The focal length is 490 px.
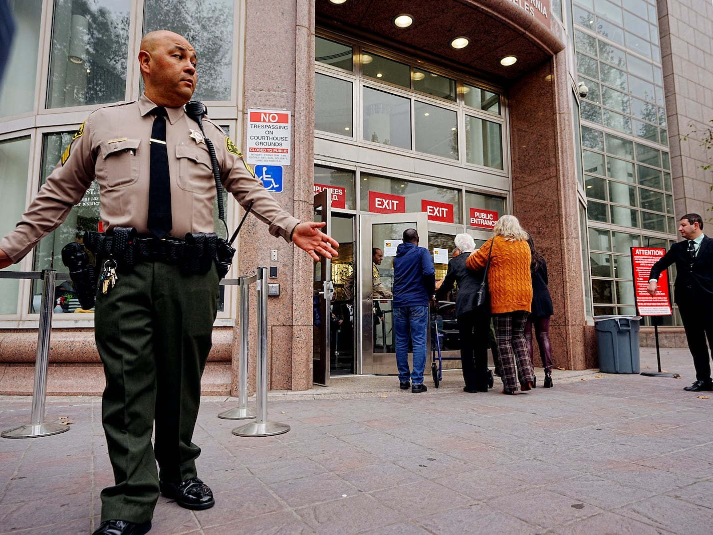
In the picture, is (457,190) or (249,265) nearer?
(249,265)

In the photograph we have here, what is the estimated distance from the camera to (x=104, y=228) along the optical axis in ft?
7.12

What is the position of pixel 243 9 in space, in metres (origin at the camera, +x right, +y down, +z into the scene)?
(-1.54, -3.51, 6.69)

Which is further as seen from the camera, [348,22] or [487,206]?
[487,206]

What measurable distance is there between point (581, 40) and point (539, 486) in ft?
44.3

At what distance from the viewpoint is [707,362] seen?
5624 mm

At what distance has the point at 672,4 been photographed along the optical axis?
53.7 ft

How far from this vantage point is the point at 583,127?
12.4m

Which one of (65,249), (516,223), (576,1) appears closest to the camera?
(65,249)

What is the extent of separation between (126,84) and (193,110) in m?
5.16

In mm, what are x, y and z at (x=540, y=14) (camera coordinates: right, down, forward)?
(3298, -4536, 8668)

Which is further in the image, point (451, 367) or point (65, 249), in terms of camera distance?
point (451, 367)

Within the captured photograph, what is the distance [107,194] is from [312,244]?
3.02 feet

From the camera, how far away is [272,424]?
3.92 meters

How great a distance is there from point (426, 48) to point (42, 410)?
8.22 m

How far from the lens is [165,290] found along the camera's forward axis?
6.91ft

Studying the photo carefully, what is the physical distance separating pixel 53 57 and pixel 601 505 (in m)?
8.31

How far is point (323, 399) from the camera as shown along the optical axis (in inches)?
212

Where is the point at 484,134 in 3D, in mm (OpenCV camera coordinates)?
(2622, -2722, 9903)

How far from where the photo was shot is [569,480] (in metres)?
2.51

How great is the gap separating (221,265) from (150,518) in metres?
1.10

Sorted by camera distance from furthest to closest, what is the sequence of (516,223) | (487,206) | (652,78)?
1. (652,78)
2. (487,206)
3. (516,223)

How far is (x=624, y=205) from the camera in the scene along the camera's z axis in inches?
528
